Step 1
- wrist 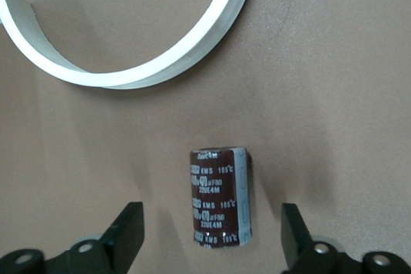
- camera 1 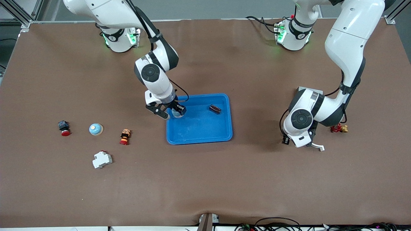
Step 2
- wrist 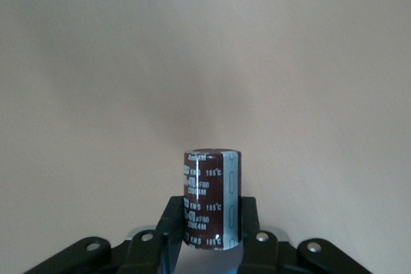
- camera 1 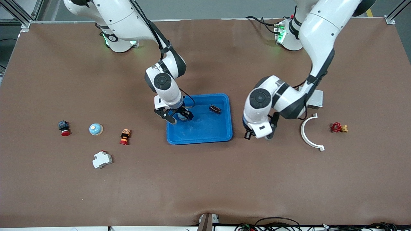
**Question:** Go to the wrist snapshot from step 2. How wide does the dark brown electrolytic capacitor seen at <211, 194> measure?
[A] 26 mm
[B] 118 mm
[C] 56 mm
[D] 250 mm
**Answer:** [A] 26 mm

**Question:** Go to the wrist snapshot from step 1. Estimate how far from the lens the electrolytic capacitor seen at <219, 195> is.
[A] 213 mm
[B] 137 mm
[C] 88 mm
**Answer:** [B] 137 mm

